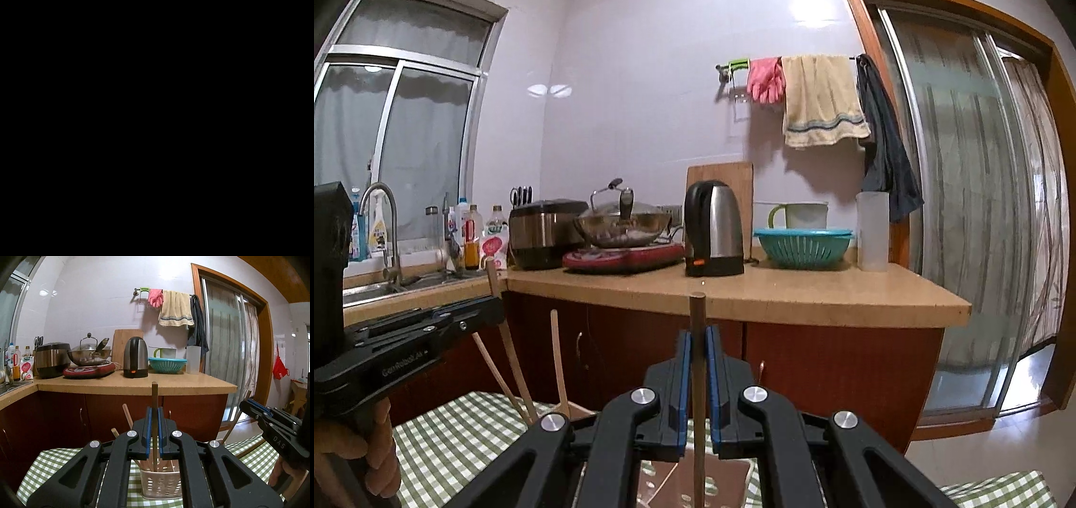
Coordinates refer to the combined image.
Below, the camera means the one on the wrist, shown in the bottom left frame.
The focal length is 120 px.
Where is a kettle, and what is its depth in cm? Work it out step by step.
Pixel: (135, 356)
Edge pixels: (123, 357), (148, 357)
Apparent span = 148 - 123 = 25 px
Physical span ~ 14.1 cm
Distance from the camera = focal length * physical span / apparent span = 120 * 14.1 / 25 = 67.7 cm
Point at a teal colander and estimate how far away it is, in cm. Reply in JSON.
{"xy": [167, 364], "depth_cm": 78.2}
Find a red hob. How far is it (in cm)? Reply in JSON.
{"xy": [89, 372], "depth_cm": 57.4}
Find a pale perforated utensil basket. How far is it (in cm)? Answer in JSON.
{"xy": [160, 483], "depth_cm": 15.8}
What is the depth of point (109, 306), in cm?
89.7
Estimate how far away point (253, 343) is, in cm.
137.5
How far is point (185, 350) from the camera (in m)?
1.052
